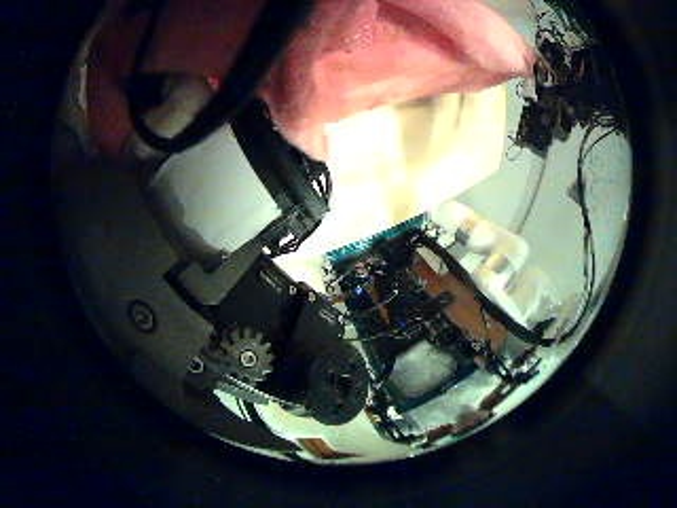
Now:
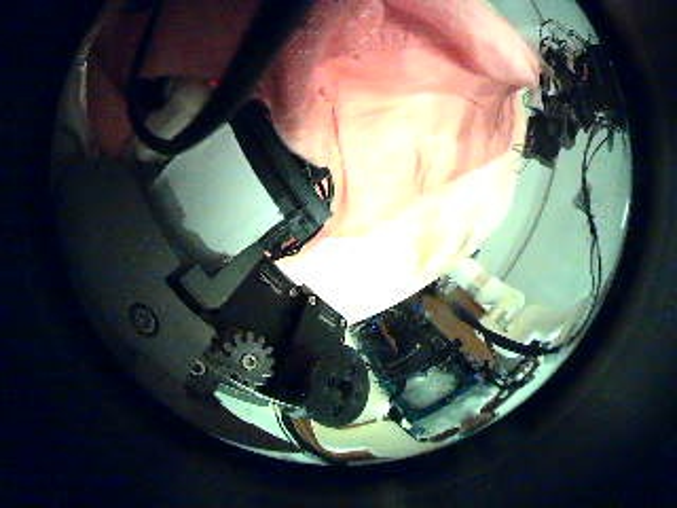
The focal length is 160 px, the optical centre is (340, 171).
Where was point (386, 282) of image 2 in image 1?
[347, 189]
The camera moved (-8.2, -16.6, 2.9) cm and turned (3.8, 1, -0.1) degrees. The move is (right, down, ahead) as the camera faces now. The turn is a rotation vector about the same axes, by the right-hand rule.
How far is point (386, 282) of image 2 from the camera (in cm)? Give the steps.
Same point in image 1: (347, 189)
Lens distortion: too large to triangulate
Depth ~ 27.1 cm
